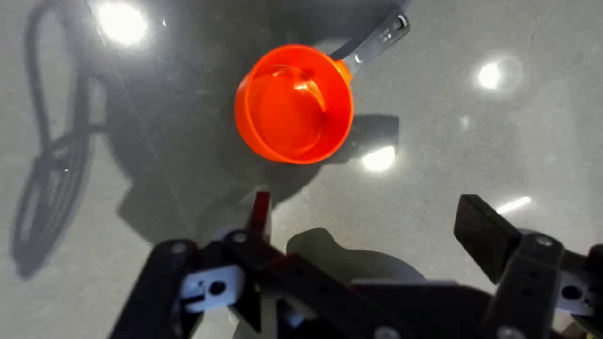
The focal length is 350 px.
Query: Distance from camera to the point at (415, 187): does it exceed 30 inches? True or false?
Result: false
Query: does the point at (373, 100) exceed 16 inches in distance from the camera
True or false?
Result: false
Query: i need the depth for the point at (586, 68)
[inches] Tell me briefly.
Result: 11.7 inches from the camera.
